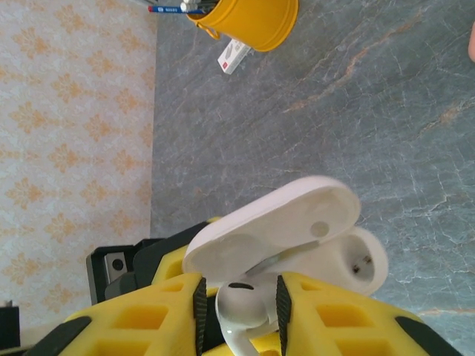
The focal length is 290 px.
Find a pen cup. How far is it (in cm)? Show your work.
Location: (261, 24)
Opposite edges: (197, 25), (293, 25)
Apparent size = 293 - 197 = 96 px
Actual size ≈ 12.5 cm
Depth = focal length * actual size / apparent size = 290 * 12.5 / 96 = 37.8 cm
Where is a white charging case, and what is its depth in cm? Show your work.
Location: (314, 208)
Opposite edges: (205, 228), (374, 237)
Apparent size = sqrt((374 - 205)^2 + (237 - 228)^2) = 169 px
Actual size ≈ 5.3 cm
Depth = focal length * actual size / apparent size = 290 * 5.3 / 169 = 9.1 cm
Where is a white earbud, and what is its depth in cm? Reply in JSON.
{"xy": [246, 311], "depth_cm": 9.5}
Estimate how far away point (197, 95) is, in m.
0.528
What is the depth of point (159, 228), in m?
0.610
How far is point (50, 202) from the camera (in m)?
0.574
